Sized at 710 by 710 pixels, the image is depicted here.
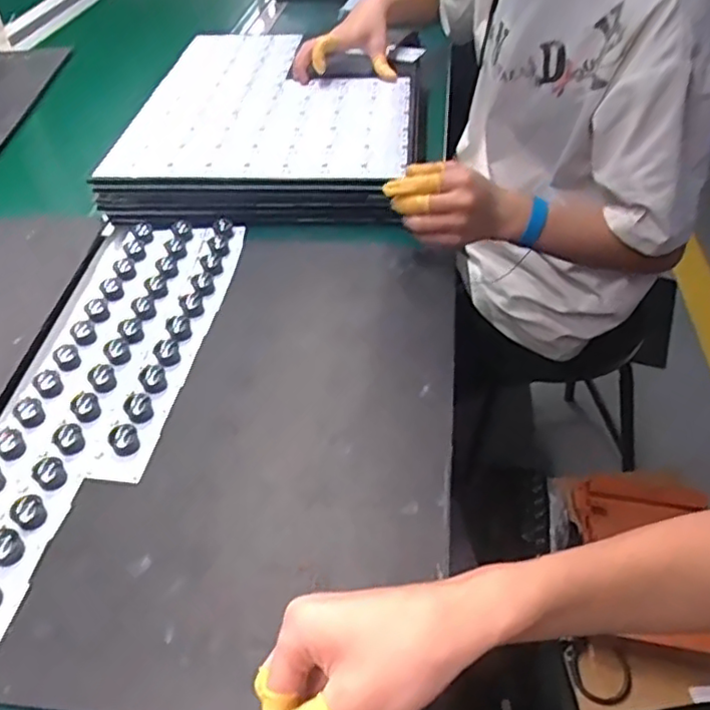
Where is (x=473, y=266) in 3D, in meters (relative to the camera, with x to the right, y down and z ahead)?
(0.160, -0.120, 0.897)

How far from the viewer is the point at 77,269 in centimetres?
69.5

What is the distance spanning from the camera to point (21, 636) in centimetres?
41.6

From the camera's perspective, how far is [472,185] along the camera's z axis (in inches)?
25.48

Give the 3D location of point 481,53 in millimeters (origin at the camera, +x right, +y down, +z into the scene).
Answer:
(174, -413, 913)

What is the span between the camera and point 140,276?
2.223ft

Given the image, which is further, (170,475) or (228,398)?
(228,398)

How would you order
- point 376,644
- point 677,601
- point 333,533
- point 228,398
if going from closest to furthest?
point 376,644, point 677,601, point 333,533, point 228,398

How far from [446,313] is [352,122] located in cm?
32.3

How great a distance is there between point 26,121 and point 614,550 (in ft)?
3.308

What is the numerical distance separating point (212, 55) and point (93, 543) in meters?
0.801

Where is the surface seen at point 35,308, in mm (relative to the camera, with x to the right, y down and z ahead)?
(-309, -45, 644)

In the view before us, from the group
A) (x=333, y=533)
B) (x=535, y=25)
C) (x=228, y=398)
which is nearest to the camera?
(x=333, y=533)

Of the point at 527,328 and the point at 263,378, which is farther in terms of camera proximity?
the point at 527,328

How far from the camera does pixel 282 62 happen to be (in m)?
0.945

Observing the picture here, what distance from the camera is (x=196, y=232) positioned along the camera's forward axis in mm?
739

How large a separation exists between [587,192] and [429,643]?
0.587 m

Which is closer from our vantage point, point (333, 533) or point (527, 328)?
point (333, 533)

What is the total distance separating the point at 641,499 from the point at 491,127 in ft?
1.945

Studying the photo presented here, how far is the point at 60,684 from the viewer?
0.398 meters

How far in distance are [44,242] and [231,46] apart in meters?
0.483

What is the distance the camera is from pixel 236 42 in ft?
3.378

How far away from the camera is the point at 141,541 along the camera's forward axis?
462 millimetres
